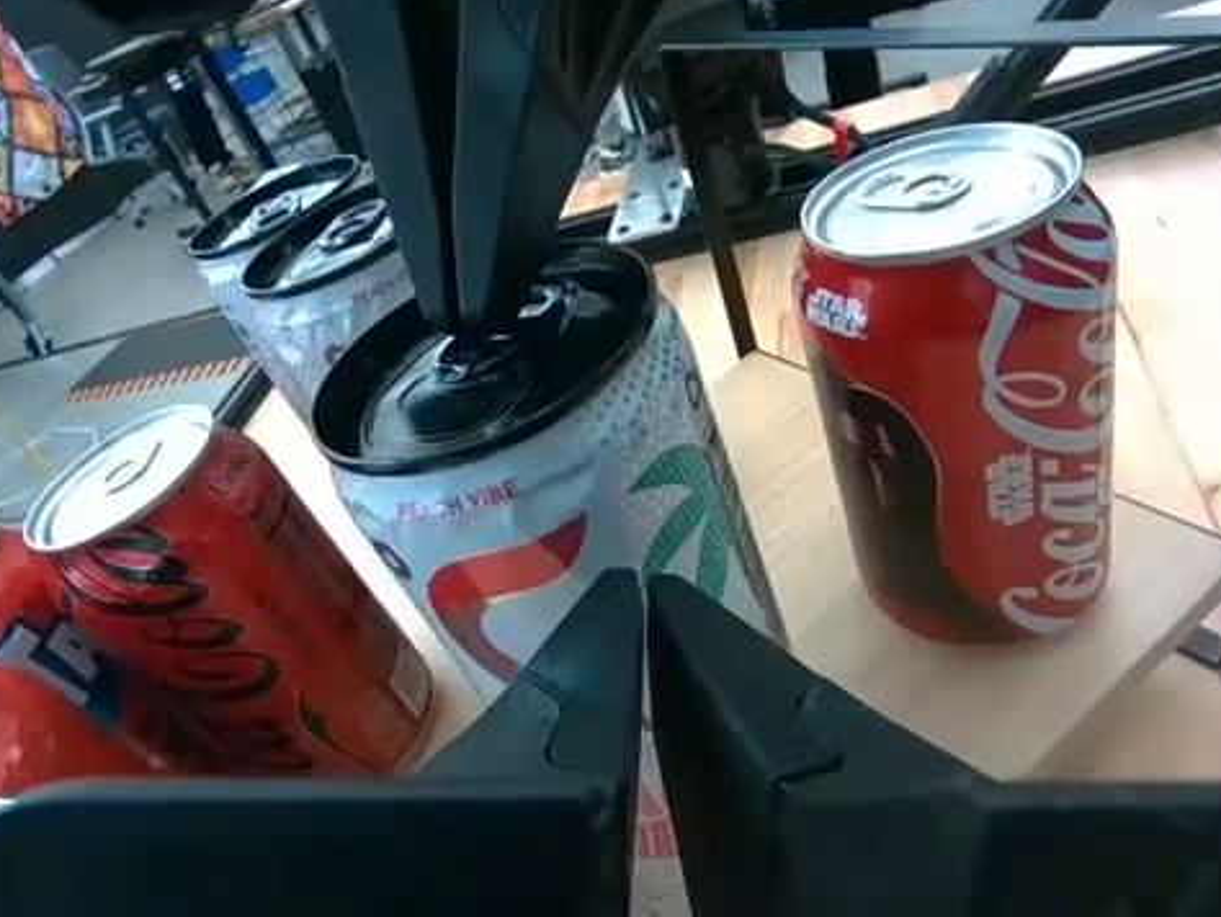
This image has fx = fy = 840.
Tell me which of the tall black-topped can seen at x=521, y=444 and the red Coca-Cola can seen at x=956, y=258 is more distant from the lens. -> The red Coca-Cola can.
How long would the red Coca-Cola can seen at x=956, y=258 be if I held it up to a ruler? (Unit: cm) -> 12.9cm.
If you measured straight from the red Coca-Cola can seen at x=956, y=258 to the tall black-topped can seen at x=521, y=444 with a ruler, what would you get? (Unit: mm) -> 98mm.
